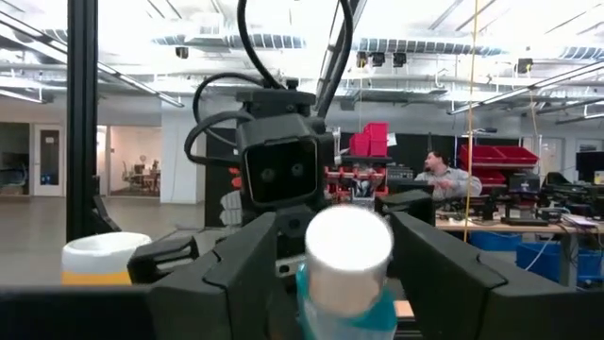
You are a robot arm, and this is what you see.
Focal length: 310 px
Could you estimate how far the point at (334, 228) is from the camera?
0.08m

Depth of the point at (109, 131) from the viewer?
5.08m

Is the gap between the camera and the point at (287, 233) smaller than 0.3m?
yes

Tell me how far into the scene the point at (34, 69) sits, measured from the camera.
4.11m

